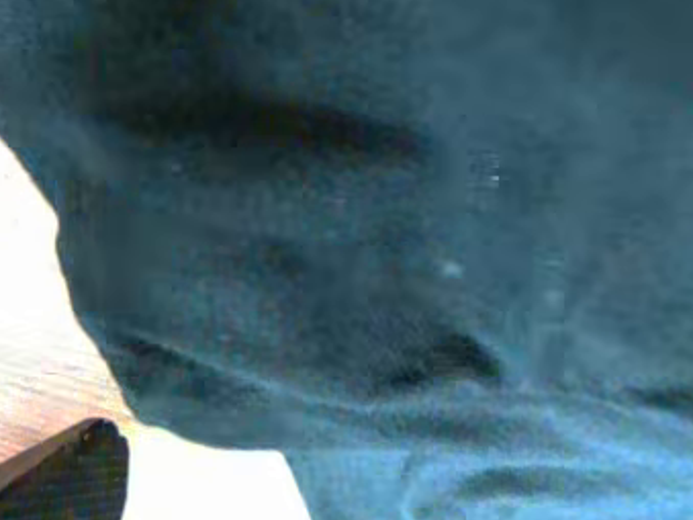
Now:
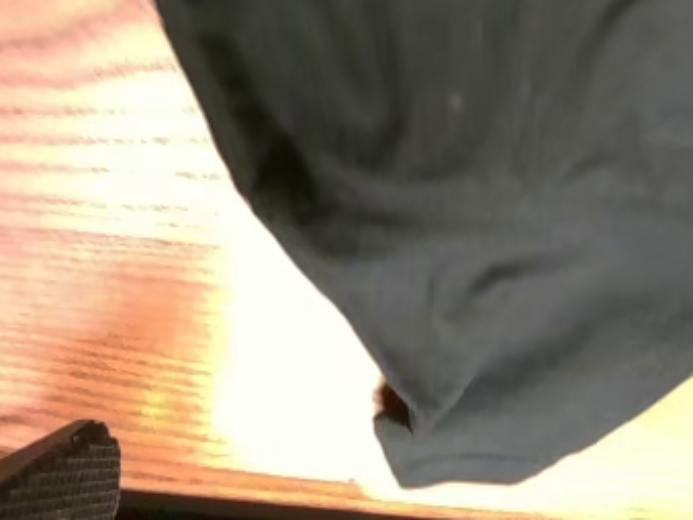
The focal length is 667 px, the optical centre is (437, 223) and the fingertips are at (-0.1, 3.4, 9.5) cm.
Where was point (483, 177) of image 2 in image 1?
[485, 371]
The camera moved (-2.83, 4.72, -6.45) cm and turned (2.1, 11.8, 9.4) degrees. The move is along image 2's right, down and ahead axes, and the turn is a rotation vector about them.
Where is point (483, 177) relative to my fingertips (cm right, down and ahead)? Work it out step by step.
Match in image 1: (485, 371)
Lens distortion: small
Corrected for the turn = (485, 371) rotated by (-2.1, -11.8, -9.4) degrees = (373, 399)
Disparity in y = 399 - 177 = 222 px
Pixels from centre = 399 - 223 = 176 px
Depth = (focal length · move down - pixels from centre · move ahead) / disparity = (667 · 4.72 - 176 · (-6.45)) / 222 = (3148.24 - (-1135.2)) / 222 = 4283.44 / 222 = 19.3 cm
Right of the camera = (x - centre x) · depth / focal length = (483 - 437) · 19.3 / 667 = 1.3 cm
Down from the camera = (y - centre y) · depth / focal length = (177 - 223) · 19.3 / 667 = -1.3 cm
From the fingertips = (right, down, depth) - fingertips = (1.3, -1.3, 19.3) - (-0.1, 3.4, 9.5) = (1.4, -4.7, 9.8) cm
Between the fingers? no
